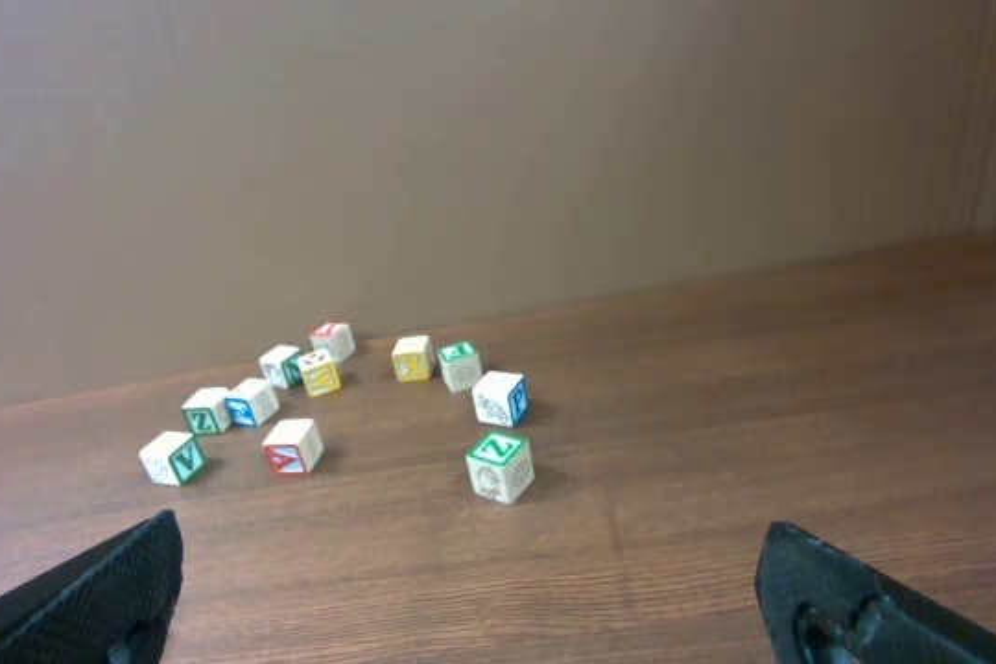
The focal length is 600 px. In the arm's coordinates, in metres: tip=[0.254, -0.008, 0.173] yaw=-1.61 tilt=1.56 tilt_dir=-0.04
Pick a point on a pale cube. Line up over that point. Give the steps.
Pale cube: pixel (498, 458)
Spot straight below the gripper: below the image
Offset right in the image ≈ -0.012 m
Offset up in the image ≈ 0.233 m
Image right, in the arm's axes = (cos(yaw), sin(yaw)) = (cos(-1.61), sin(-1.61)) = (-0.039, -0.999)
Image up, in the arm's axes = (-sin(yaw), cos(yaw)) = (0.999, -0.039)
Move = offset right · image right + offset up · image up = -0.012 · (-0.039, -0.999) + 0.233 · (0.999, -0.039) = (0.233, 0.003) m
New position = tip + move = (0.254, -0.008) + (0.233, 0.003) = (0.487, -0.005) m
Length of the move = √(0.233² + 0.003²) = 0.233 m
Lined up before the move (within 0.02 m)? 0.233 ≥ 0.02, so no
